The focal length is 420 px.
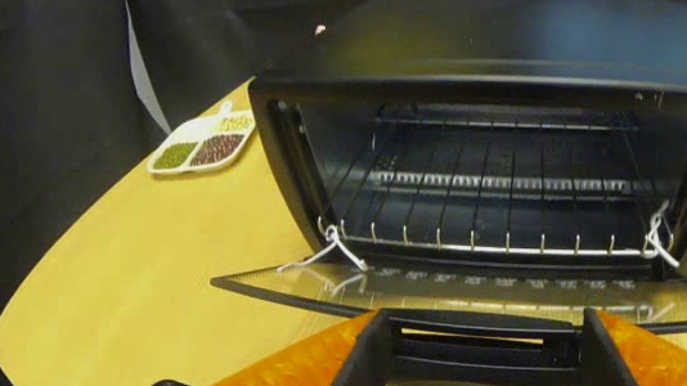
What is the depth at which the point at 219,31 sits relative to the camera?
2.539 feet

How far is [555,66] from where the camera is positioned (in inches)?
6.66

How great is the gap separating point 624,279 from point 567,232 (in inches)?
2.34

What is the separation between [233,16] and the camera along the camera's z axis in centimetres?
73.6

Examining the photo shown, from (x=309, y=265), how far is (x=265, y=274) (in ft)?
0.160

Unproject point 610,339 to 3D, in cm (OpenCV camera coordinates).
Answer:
(7.7, 5.6, 10.2)

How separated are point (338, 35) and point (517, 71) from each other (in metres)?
0.142

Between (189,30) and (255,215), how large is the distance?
1.995 ft

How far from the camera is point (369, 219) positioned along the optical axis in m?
0.324

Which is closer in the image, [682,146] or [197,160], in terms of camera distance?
[682,146]

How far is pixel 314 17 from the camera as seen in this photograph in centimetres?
67.2

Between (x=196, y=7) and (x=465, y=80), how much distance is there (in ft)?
2.600

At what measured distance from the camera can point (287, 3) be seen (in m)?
0.674

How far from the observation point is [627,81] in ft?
0.472

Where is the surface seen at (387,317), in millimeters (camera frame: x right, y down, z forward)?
(13, 53, 150)

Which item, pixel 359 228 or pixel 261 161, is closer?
pixel 359 228

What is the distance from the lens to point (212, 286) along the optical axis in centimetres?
36.9

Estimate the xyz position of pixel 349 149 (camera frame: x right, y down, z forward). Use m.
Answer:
(0.004, -0.037, 0.318)

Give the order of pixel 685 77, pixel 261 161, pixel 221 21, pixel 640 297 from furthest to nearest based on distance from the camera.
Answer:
pixel 221 21 > pixel 261 161 > pixel 640 297 > pixel 685 77

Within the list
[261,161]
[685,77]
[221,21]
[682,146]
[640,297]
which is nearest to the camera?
[685,77]

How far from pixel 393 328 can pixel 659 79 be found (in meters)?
0.172

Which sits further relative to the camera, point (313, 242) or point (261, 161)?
point (261, 161)

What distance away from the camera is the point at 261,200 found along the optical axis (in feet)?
1.497
